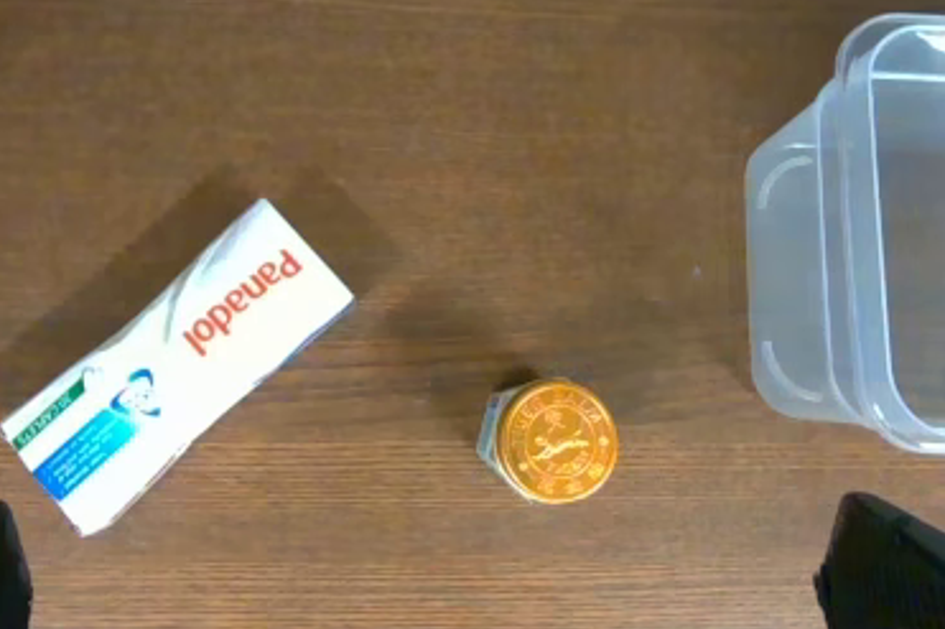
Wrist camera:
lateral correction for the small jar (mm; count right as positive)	37
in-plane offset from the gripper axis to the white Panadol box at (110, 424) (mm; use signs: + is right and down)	[-109, 103]
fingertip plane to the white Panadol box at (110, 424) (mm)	153
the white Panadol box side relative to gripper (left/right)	left
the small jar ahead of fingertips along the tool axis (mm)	143
